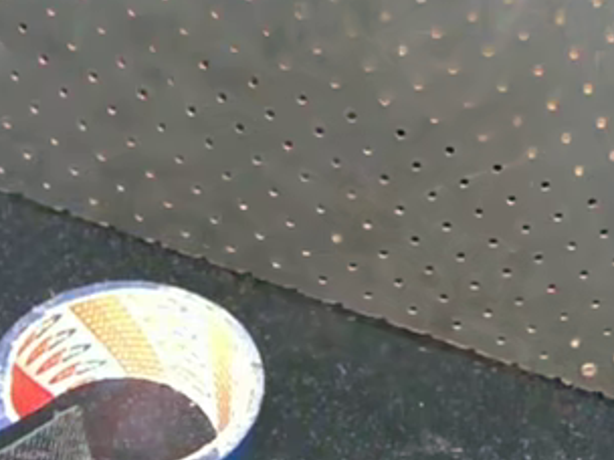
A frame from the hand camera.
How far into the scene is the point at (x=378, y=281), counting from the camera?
Approx. 35.9cm.

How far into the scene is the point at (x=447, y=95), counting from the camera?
Approx. 31.2cm.

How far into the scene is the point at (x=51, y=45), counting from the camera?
Approx. 34.9cm.

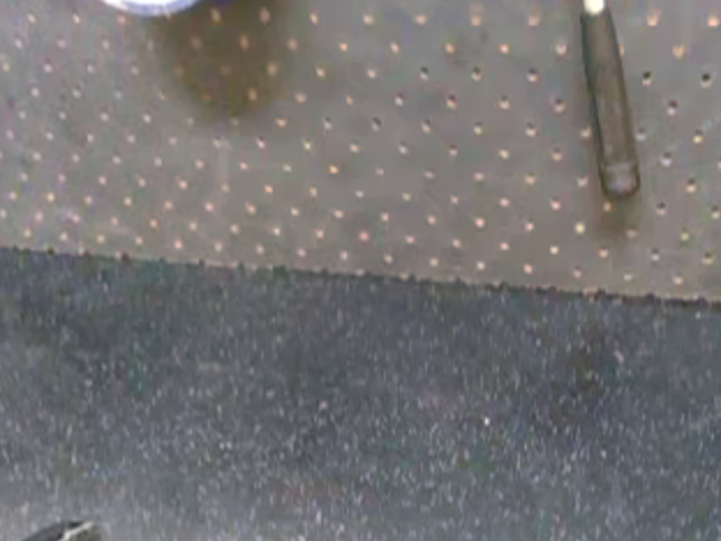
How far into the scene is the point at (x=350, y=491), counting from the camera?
Approx. 32.2cm.

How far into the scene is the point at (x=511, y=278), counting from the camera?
Approx. 40.9cm.

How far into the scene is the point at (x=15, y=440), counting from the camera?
Approx. 37.6cm.

